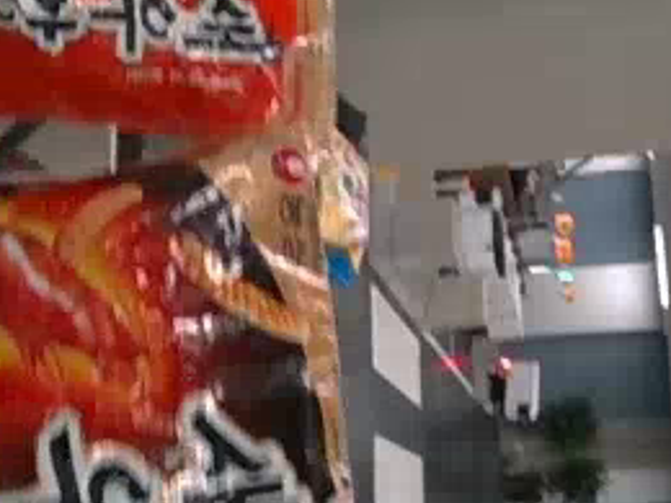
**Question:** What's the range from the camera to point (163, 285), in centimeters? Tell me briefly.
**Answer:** The distance between the lens and point (163, 285) is 30.7 centimetres.

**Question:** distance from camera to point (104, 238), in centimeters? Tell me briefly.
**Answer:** The camera's distance to point (104, 238) comes out to 30.9 centimetres.

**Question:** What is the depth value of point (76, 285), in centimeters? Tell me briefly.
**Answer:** Looking through the camera, point (76, 285) is about 30.3 centimetres away.

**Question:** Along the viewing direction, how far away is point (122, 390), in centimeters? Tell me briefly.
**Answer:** The distance between the lens and point (122, 390) is 29.5 centimetres.

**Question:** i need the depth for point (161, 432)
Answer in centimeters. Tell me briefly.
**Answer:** The depth of point (161, 432) is 29.5 centimetres.

